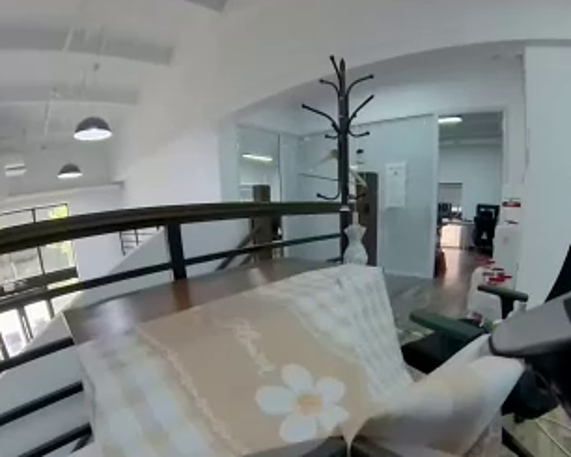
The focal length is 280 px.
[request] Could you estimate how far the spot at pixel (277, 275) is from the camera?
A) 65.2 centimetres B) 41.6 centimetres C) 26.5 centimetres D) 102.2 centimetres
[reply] D
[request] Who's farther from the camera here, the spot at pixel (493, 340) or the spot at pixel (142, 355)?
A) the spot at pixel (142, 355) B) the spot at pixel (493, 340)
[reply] A
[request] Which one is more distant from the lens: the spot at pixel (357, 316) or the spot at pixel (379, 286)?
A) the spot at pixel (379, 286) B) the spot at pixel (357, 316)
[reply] A
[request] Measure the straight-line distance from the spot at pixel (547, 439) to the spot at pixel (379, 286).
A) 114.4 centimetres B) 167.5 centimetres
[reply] A
